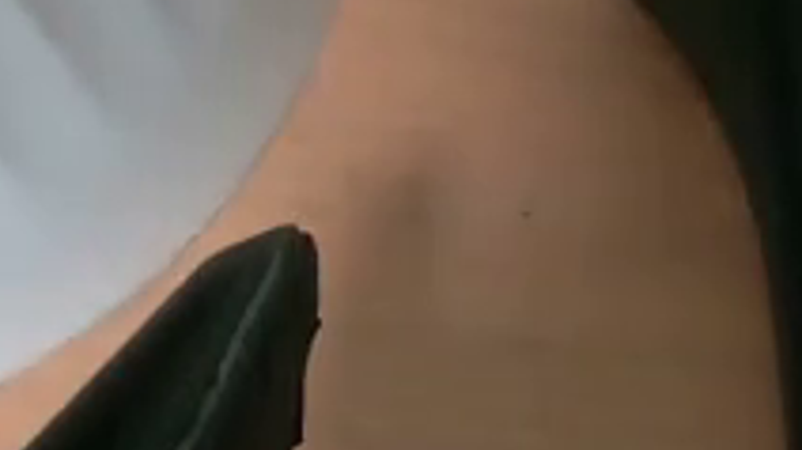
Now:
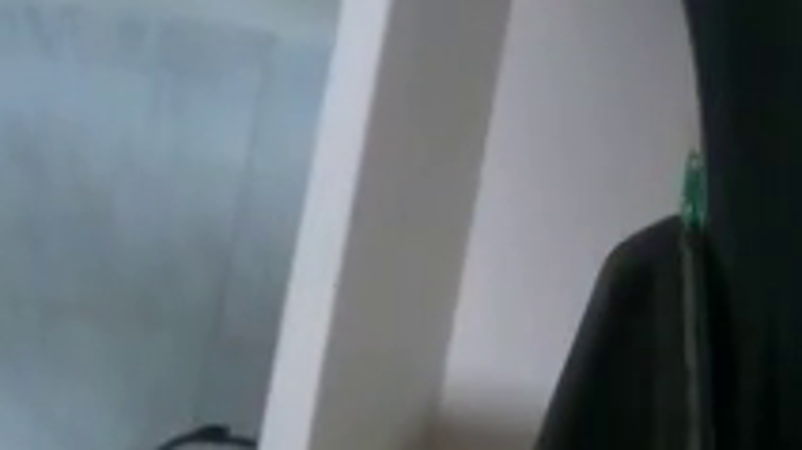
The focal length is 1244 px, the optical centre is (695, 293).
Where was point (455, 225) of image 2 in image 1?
out of view
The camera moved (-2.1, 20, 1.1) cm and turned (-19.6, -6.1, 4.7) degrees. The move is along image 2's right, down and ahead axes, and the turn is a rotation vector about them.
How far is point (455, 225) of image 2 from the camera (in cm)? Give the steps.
Match in image 1: out of view, so can't triangulate
Depth by eye ≈ 56.9 cm
